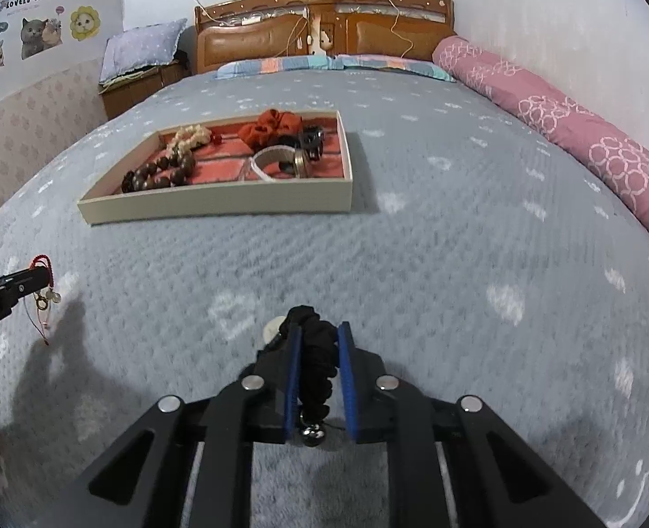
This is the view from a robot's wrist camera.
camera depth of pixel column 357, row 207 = 25.9cm.
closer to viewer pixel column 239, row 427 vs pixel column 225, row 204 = Pixel column 239, row 427.
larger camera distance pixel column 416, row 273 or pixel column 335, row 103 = Pixel column 335, row 103.
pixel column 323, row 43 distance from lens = 134.2cm.
